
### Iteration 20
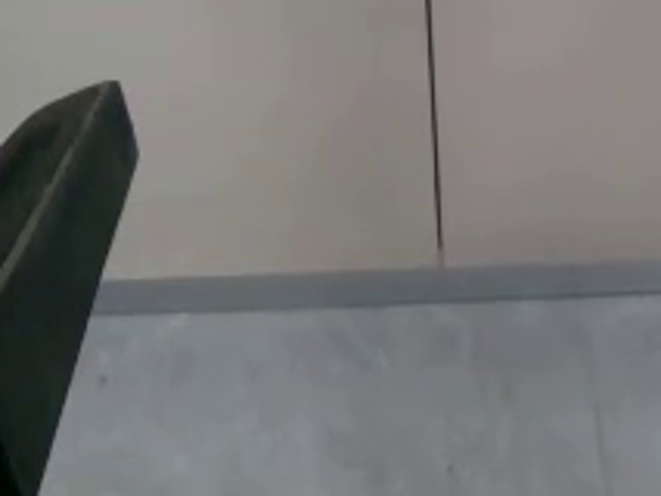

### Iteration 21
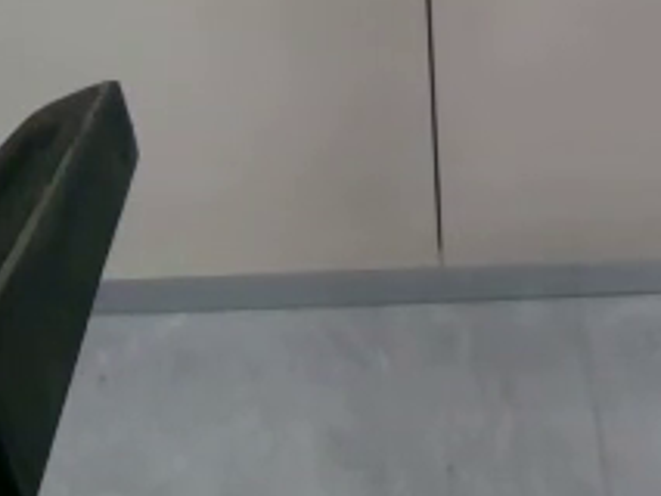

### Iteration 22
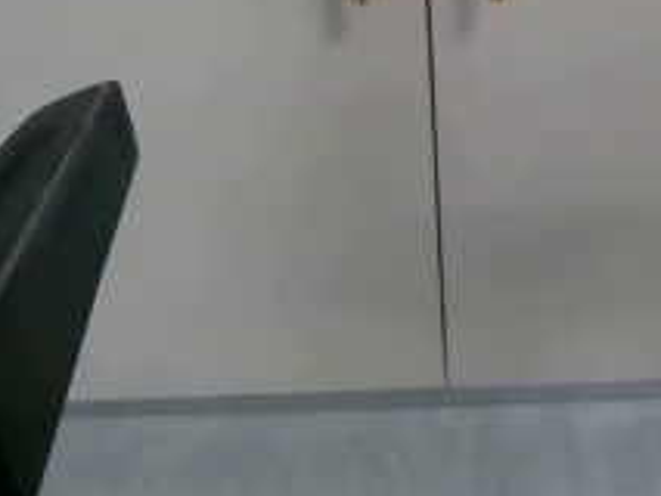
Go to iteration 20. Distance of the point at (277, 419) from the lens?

about 89.4 centimetres

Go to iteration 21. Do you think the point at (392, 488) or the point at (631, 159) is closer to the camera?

the point at (631, 159)

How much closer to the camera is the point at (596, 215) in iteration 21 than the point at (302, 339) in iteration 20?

16.8 centimetres

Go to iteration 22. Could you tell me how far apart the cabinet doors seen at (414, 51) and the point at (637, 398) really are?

about 57.9 centimetres

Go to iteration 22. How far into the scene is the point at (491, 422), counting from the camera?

about 107.5 centimetres

